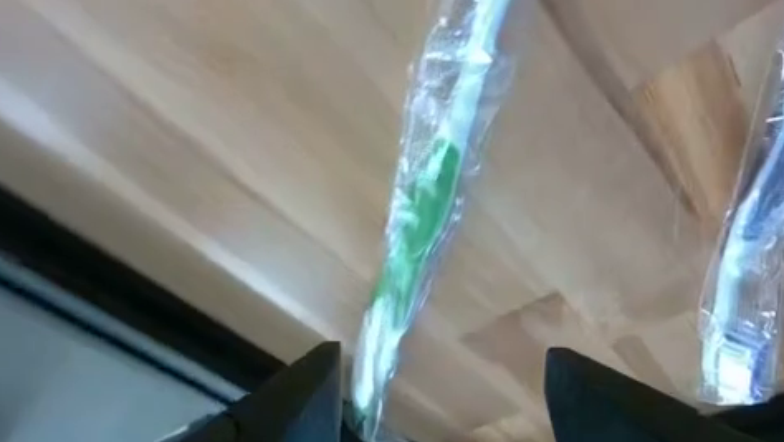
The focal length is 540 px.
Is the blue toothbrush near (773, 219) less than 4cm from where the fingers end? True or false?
False.
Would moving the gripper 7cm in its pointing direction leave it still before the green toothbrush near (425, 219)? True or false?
False.
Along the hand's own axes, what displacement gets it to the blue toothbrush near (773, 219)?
Right: 8.6cm / up: 2.2cm / forward: 3.6cm.
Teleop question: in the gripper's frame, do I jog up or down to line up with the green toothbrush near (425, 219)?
Up.
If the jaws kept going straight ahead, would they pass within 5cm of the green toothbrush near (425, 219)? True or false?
True.
